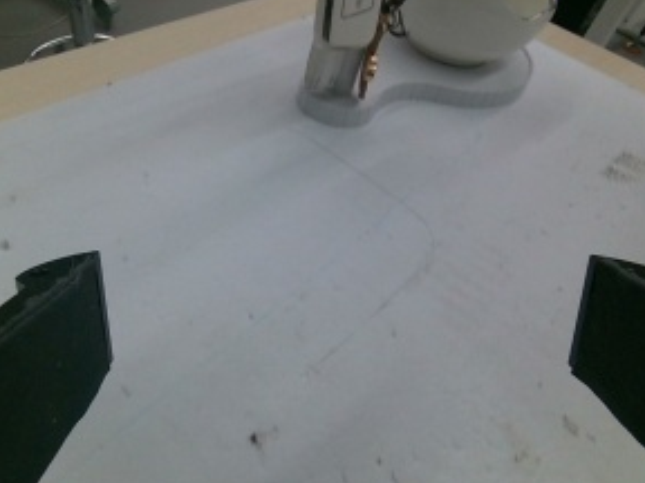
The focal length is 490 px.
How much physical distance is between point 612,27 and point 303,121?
185.6 centimetres

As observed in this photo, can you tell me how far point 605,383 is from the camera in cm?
9.1

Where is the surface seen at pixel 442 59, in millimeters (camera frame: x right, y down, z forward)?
(97, -149, 405)

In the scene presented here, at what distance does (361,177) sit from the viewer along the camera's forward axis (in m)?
0.318

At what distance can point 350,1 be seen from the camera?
0.878ft

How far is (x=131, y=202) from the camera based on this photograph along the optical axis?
0.867 ft

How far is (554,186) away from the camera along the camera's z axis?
35.4 centimetres

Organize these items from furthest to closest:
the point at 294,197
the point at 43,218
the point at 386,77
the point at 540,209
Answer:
1. the point at 386,77
2. the point at 540,209
3. the point at 294,197
4. the point at 43,218

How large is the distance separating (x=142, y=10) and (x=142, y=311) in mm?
1742

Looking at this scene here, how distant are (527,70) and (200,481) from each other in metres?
0.422

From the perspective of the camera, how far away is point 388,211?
30.2 cm

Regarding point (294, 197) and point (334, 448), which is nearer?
point (334, 448)

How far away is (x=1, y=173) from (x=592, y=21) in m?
2.079

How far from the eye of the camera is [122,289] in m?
0.228

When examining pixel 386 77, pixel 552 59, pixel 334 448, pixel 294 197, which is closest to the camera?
pixel 334 448

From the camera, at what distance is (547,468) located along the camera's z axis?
215mm

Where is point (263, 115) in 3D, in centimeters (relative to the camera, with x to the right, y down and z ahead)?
(-4.2, -8.9, 34.0)

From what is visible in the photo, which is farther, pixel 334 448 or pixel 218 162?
pixel 218 162

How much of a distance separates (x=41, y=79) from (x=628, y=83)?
22.05 inches

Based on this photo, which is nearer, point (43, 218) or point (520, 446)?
point (520, 446)

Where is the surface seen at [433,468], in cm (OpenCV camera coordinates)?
(4.6, 9.5, 20.4)

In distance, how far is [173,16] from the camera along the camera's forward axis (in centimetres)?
166.1

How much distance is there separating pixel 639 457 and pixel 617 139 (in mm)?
280
